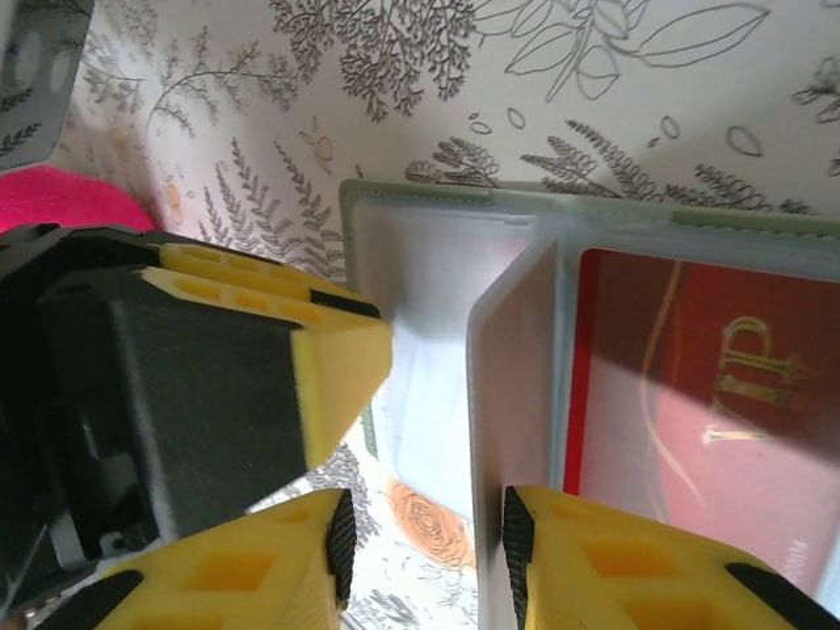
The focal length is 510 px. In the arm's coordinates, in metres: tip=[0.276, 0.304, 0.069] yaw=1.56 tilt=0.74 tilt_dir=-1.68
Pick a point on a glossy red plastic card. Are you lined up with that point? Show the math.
Glossy red plastic card: at (696, 381)
Where the gripper would land if it went straight down: (516, 439)
Offset right in the image ≈ 0.028 m
Offset up in the image ≈ 0.015 m
Image right, in the arm's axes = (cos(yaw), sin(yaw)) = (cos(1.56), sin(1.56)) = (0.011, 1.000)
Image up, in the arm's axes = (-sin(yaw), cos(yaw)) = (-1.000, 0.011)
Move = offset right × image right + offset up × image up = 0.028 × (0.011, 1.000) + 0.015 × (-1.000, 0.011) = (-0.015, 0.028) m
New position = tip + move = (0.276, 0.304) + (-0.015, 0.028) = (0.261, 0.332) m
Distance to move = √((-0.015)² + 0.028²) = 0.032 m
Lined up (within 0.02 m)? 0.032 ≥ 0.02, so no
